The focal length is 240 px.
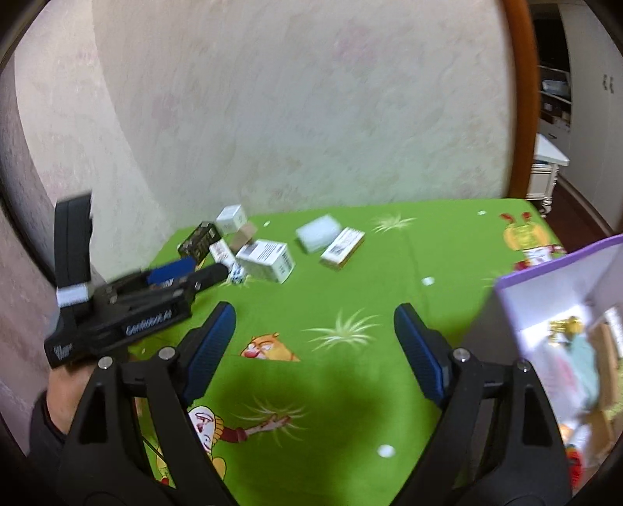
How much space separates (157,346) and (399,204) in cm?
46.0

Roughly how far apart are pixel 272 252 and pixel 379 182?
0.726 ft

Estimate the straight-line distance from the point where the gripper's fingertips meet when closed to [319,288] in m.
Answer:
0.175

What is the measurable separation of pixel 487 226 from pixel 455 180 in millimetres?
106

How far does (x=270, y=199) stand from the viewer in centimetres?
45.2

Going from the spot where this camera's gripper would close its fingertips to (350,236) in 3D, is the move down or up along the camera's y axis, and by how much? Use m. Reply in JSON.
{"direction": "up", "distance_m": 0.045}

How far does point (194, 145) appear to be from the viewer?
0.385 metres

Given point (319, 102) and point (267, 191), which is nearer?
point (319, 102)

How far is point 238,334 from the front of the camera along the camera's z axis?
27.2cm

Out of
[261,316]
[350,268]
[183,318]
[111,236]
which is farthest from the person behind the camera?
[111,236]

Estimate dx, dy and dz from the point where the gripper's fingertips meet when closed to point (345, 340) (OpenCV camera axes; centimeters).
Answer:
(3.1, 6.8, 11.0)

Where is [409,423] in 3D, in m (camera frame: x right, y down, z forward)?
(0.083, 0.160, 0.154)

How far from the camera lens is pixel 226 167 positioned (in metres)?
0.414

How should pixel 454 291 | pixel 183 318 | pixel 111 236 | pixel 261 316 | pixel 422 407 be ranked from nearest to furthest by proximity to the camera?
1. pixel 183 318
2. pixel 422 407
3. pixel 454 291
4. pixel 261 316
5. pixel 111 236

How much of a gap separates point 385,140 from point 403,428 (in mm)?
382

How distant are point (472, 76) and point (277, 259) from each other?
0.407m

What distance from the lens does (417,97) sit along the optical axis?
0.291 meters

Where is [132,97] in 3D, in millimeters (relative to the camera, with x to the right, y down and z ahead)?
(-369, -293, 310)

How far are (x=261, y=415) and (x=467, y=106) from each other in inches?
19.49

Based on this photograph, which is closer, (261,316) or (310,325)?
(310,325)

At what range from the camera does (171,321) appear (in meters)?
0.129

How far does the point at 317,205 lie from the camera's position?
1.474ft

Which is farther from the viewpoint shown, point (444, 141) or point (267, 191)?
point (267, 191)

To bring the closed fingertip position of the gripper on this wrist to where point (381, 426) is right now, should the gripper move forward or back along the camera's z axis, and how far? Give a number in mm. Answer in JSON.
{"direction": "forward", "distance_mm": 31}

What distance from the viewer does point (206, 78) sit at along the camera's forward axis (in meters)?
0.298

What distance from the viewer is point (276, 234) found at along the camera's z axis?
0.417 meters

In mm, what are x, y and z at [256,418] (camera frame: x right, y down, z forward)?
(-59, 175, 186)
